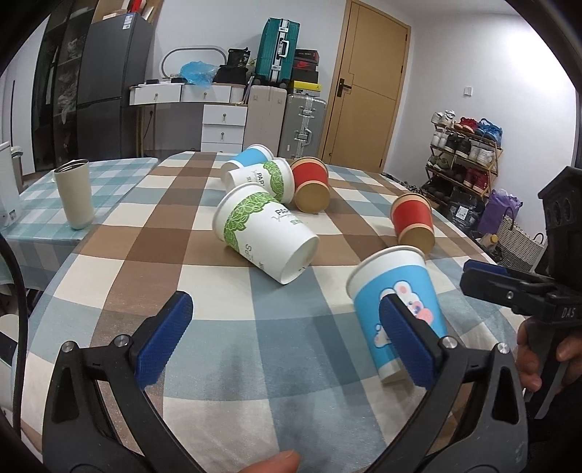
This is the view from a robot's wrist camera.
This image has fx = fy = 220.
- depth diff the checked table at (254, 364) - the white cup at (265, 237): -62 millimetres
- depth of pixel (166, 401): 105 millimetres
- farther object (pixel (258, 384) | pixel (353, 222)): pixel (353, 222)
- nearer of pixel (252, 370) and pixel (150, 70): pixel (252, 370)
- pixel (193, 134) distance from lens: 1873 millimetres
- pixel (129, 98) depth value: 1332 millimetres
